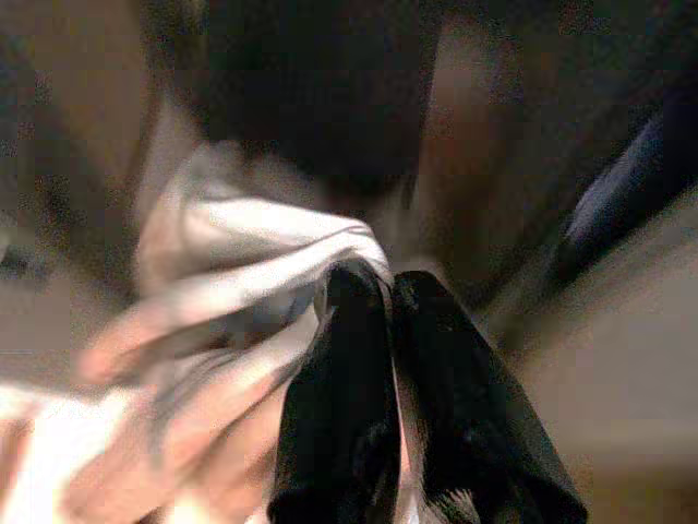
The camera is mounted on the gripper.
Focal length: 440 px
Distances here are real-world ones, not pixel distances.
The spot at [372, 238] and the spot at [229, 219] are 4.3 centimeters apart.
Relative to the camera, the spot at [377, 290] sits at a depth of 8.6 centimeters.
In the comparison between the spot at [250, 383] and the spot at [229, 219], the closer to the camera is the spot at [250, 383].
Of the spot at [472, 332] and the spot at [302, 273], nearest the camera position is the spot at [472, 332].
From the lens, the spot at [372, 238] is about 10.1 centimeters away.
